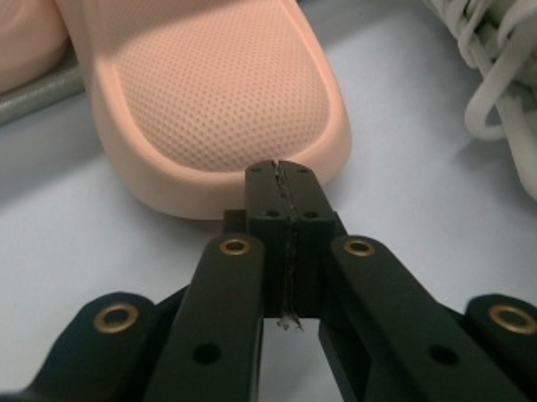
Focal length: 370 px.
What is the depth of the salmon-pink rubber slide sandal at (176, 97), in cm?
13.1
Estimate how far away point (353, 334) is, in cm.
7.1
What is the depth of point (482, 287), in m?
0.12
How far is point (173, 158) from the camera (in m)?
0.10
